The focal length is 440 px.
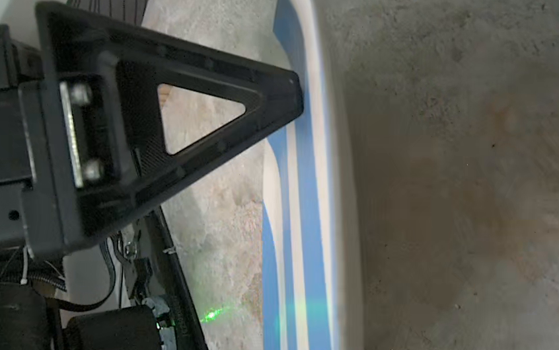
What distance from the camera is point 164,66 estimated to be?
0.14 metres

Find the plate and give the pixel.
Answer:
(310,214)

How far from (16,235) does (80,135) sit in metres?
0.04

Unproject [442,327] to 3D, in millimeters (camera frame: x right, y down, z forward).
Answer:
(63, 54, 168)

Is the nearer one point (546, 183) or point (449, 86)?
point (546, 183)

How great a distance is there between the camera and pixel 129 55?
0.14 metres

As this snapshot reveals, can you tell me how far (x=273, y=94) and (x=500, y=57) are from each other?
8.1 centimetres

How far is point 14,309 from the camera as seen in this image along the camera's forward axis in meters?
0.30

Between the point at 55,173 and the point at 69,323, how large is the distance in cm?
23.4

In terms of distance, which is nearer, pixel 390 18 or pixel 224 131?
pixel 224 131

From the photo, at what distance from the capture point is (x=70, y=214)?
13.3cm

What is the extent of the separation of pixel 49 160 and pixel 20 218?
25 mm

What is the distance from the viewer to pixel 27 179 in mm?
146

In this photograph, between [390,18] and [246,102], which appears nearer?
[246,102]

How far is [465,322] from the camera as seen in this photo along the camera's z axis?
0.523ft

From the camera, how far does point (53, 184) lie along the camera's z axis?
5.22 inches

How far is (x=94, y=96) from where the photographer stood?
0.14 meters

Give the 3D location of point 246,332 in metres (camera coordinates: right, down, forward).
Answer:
(-0.017, 0.087, 0.287)
